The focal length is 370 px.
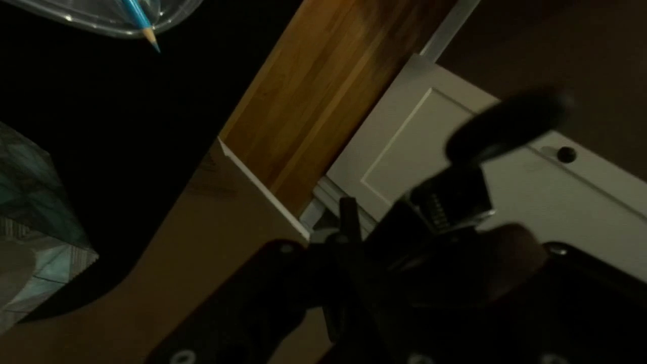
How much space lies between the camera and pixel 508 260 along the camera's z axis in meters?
0.111

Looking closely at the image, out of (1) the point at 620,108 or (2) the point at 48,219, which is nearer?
(2) the point at 48,219

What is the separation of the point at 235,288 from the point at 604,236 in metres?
1.804

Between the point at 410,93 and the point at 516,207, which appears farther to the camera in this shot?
the point at 410,93

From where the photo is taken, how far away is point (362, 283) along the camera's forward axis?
0.312ft

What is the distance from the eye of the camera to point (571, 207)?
1.555m

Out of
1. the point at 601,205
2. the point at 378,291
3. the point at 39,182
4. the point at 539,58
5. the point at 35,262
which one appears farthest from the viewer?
the point at 539,58

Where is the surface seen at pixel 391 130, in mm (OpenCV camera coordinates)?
(343, -276, 1925)

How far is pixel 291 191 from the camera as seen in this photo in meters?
1.960

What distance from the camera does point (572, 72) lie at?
1776mm

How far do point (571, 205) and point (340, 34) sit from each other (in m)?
1.195

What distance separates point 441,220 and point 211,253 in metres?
0.725

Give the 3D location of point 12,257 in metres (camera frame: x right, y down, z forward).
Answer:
(-0.186, 0.044, 0.221)

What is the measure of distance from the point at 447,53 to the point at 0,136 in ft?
7.148

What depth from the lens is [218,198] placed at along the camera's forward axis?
100.0 cm

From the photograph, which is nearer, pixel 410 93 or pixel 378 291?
pixel 378 291

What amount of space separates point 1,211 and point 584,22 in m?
2.272

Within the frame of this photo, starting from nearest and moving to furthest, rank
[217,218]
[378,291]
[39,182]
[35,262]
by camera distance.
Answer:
[378,291] → [35,262] → [39,182] → [217,218]

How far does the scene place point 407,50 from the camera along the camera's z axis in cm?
191.0

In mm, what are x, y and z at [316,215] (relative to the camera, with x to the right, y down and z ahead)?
(-52, 181, 2103)

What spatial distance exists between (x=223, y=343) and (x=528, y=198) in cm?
181.0

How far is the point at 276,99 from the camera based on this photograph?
58.49 inches

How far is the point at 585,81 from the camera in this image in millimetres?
1740
